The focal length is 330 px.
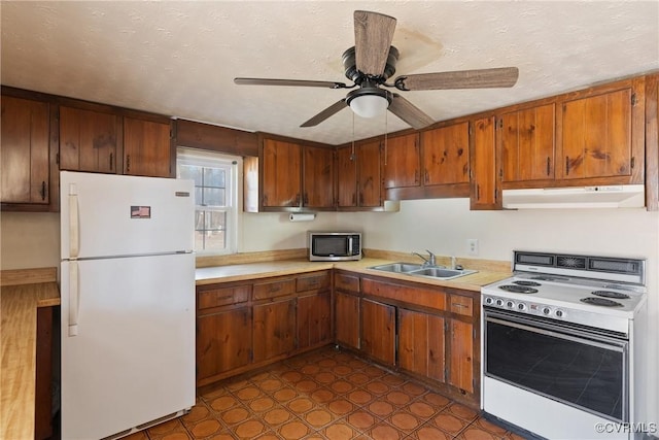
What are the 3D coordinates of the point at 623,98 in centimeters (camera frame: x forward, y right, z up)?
(203, 182, 75)

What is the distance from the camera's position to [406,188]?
325cm

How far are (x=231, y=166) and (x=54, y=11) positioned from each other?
2.14 meters

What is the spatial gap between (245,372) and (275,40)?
2.61 metres

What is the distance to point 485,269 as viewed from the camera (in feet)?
9.73

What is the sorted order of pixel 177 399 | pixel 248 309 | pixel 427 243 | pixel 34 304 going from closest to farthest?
pixel 34 304 → pixel 177 399 → pixel 248 309 → pixel 427 243

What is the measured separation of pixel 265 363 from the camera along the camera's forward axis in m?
3.01

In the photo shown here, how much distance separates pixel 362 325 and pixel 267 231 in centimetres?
147

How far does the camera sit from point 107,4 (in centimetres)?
132

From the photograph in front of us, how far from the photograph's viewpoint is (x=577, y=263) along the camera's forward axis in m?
2.44

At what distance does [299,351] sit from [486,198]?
2.23 m

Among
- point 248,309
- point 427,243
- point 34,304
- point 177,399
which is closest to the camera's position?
point 34,304

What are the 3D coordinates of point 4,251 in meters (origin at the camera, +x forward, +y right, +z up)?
(2.34, -2.31, -0.23)

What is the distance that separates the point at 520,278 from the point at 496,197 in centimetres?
67

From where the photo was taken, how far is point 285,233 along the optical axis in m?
3.90

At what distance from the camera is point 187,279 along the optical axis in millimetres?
2387

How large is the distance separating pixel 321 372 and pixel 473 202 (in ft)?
6.63

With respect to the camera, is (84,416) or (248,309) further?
(248,309)

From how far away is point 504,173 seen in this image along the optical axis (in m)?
2.57

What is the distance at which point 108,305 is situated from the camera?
2068 mm

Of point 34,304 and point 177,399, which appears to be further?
point 177,399

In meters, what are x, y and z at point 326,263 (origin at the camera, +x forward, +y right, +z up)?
(3.57, -0.03, -0.47)

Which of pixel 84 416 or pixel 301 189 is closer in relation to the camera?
pixel 84 416
